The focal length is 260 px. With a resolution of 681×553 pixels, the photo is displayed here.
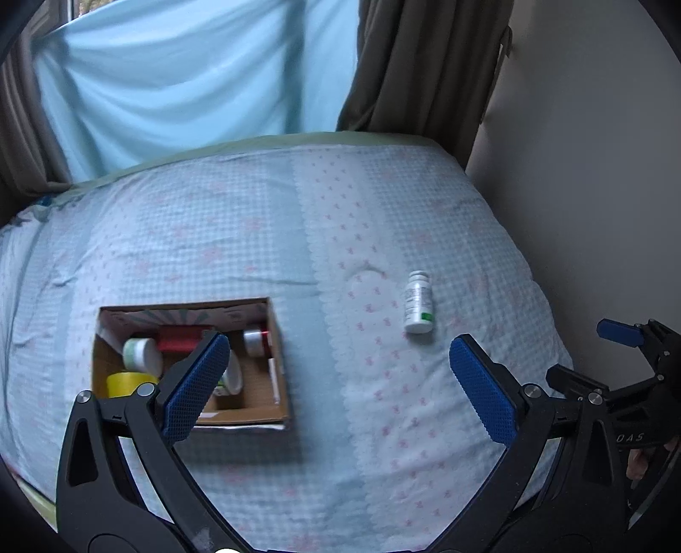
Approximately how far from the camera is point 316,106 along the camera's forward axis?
85.0cm

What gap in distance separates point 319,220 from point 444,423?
448 mm

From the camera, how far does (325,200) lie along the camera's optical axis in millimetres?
569

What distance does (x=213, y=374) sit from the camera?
0.092 metres

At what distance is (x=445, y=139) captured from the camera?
83.5 centimetres

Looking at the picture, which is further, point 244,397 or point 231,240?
point 231,240

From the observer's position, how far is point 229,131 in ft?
2.755

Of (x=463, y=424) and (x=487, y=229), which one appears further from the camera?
(x=487, y=229)

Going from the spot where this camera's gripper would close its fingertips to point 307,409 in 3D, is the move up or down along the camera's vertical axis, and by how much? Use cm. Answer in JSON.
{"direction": "down", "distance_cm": 18.7}

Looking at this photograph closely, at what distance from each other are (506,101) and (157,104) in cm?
118.8

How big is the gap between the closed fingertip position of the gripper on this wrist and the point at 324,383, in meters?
0.284

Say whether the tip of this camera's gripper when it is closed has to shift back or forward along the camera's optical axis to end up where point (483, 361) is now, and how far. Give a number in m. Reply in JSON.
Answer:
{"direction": "back", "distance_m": 0.049}

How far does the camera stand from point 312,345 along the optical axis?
1.316 feet

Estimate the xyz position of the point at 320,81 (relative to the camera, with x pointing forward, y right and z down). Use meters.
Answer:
(0.770, -0.073, -0.632)

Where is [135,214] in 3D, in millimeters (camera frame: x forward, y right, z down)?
(505, -519, -117)

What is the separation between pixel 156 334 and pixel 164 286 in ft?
0.334

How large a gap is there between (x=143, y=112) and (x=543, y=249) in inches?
55.47

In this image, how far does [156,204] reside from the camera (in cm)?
52.7

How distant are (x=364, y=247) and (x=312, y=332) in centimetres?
19.5

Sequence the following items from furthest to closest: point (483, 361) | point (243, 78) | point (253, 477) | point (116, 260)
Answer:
point (243, 78), point (116, 260), point (253, 477), point (483, 361)

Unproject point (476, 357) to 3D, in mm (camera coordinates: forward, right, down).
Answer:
(86, 51, 37)

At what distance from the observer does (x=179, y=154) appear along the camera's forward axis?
62.6 centimetres

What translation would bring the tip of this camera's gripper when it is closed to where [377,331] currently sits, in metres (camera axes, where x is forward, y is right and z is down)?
(0.293, 0.061, 0.083)

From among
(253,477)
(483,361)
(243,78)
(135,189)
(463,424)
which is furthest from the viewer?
(243,78)

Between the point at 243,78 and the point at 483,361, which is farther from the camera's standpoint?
the point at 243,78

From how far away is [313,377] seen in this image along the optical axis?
37.3 centimetres

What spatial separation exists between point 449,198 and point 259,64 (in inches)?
28.95
